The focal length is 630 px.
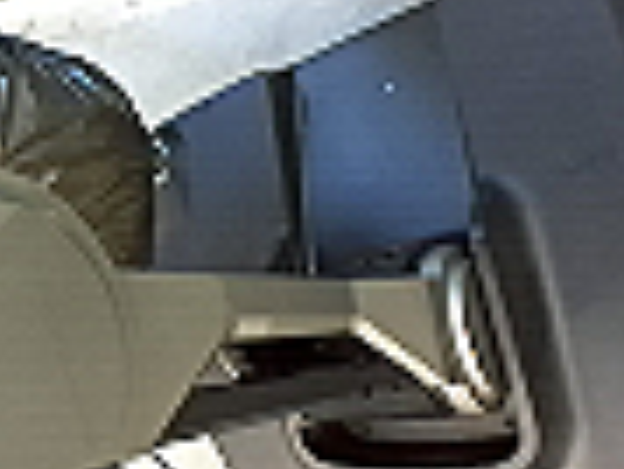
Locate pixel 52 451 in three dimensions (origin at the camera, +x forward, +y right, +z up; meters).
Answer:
(0.188, -0.079, -0.066)

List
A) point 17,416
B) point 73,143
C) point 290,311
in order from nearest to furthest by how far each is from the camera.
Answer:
point 17,416
point 290,311
point 73,143

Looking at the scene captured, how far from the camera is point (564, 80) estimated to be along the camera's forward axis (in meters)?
0.506

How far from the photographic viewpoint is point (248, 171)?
0.693 meters

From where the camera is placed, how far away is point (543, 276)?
1.651ft

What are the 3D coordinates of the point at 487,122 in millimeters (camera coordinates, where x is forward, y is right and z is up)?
(532, 142, 93)

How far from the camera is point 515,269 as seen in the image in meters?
0.508

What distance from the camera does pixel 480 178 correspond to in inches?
21.01

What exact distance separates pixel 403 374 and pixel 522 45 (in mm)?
283

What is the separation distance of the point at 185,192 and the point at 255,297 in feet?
1.458

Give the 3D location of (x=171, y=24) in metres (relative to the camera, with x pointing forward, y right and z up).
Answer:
(1.070, -0.245, 0.368)

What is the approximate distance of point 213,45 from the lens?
1018mm

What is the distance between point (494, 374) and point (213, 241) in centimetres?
35.5

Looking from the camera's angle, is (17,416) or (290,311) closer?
(17,416)

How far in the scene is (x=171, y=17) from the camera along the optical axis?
3.508 ft

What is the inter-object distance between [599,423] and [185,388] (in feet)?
1.120

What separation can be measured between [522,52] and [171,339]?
1.286ft

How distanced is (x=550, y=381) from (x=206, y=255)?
38.3 centimetres

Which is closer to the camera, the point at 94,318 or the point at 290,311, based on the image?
the point at 94,318

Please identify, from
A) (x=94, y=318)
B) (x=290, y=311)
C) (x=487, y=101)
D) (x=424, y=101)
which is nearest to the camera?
(x=94, y=318)

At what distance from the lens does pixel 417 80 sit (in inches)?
23.71

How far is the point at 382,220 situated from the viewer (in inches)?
24.95

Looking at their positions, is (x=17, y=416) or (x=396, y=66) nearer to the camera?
(x=17, y=416)
